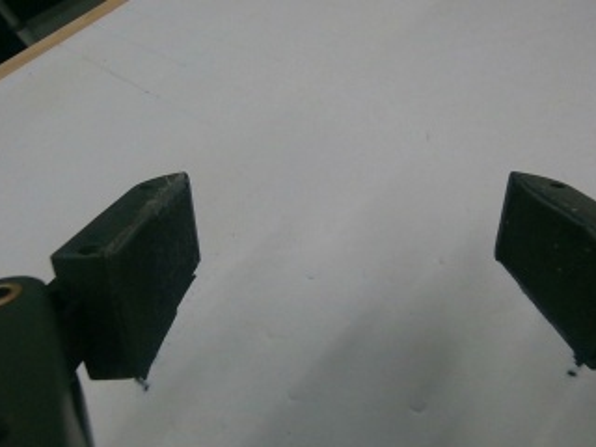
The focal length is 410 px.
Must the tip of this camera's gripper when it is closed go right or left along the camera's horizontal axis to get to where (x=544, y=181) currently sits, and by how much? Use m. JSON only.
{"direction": "right", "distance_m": 0.045}

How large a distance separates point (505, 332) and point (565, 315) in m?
0.038

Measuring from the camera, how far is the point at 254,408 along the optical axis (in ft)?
0.403

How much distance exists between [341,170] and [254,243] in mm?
48

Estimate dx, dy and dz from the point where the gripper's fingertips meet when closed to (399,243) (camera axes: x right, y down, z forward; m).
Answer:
(0.023, 0.012, 0.035)

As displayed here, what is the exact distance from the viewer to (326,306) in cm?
13.6

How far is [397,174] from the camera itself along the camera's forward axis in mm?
161

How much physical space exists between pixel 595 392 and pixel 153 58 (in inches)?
11.78

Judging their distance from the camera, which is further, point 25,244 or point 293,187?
point 25,244

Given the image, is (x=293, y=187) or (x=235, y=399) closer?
(x=235, y=399)

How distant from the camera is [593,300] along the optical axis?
7.1cm

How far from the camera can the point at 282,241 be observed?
15.8 centimetres

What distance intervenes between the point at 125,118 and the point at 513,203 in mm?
224

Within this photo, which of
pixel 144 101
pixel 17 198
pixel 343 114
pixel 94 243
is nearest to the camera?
pixel 94 243

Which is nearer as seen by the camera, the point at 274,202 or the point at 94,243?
the point at 94,243

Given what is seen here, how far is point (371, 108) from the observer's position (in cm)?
18.9

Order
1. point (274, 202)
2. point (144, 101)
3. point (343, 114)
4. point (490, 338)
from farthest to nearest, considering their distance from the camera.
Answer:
point (144, 101) > point (343, 114) > point (274, 202) > point (490, 338)

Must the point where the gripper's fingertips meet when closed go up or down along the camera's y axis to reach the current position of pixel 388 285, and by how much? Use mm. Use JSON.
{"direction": "down", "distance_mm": 25}

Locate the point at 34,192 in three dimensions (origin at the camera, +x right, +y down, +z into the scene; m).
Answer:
(-0.140, -0.016, 0.226)

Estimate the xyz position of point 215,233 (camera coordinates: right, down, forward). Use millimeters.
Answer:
(-34, 4, 171)

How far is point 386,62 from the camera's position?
20.8 cm

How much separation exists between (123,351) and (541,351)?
0.105 meters

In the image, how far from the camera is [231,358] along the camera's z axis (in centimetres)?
13.5

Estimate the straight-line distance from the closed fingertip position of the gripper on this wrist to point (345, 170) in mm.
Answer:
66

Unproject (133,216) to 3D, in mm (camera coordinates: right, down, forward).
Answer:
(-32, -1, 82)

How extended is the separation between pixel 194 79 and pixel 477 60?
6.39 inches

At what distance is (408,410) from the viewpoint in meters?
0.109
